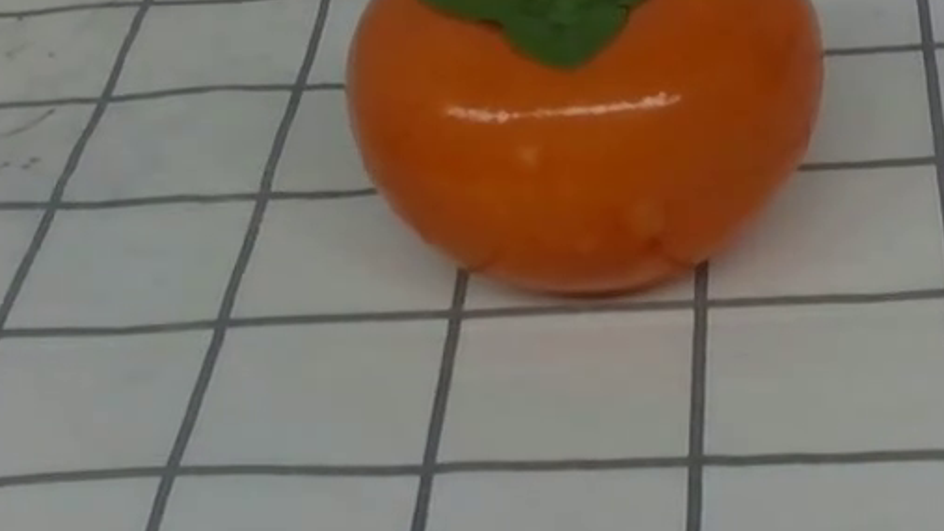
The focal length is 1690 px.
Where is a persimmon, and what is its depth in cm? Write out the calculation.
Pixel: (583, 86)
Opposite edges: (357, 147), (821, 55)
Size in the image = √((821 − 357)² + (147 − 55)²) = 473 px
Physical size ≈ 8.4 cm
Distance from the camera = focal length × physical size / size in the image = 1690 × 8.4 / 473 = 30.0 cm
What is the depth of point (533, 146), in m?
0.286
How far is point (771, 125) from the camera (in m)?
0.294
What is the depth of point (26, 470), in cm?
31.4
